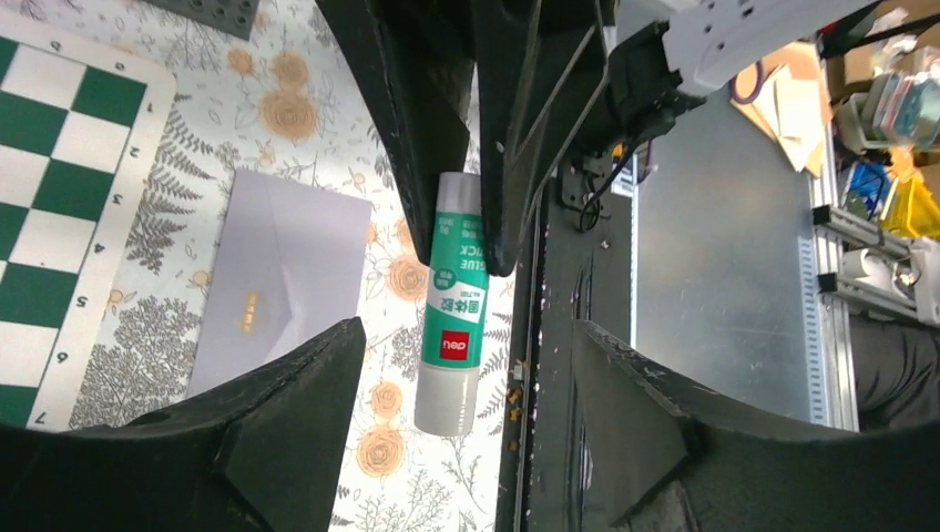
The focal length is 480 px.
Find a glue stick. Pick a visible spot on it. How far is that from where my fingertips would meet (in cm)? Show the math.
Where the fingertips would meet: pixel (465, 331), depth ≈ 14.9 cm
Glue stick: pixel (448, 368), depth ≈ 14.5 cm
Forward = object depth - fingertip depth = 14.5 - 14.9 = -0.4 cm
Right of the fingertips ≈ -0.5 cm
Down from the fingertips ≈ 1.1 cm
Total distance = √(forward² + right² + down²) = √((-0.4)² + (-0.5)² + 1.1²) = 1.3 cm
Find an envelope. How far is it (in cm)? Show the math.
Position in the image: (295, 229)
Opposite edges: (211, 281), (354, 312)
Size in the image = √((354 - 211)² + (312 - 281)²) = 146 px
True size ≈ 10.9 cm
Distance from the camera = focal length · true size / size in the image = 480 · 10.9 / 146 = 35.8 cm
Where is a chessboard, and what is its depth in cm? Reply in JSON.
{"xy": [87, 94], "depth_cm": 33.6}
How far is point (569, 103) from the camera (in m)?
0.16
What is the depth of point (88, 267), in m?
0.32
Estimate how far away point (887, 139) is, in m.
2.29
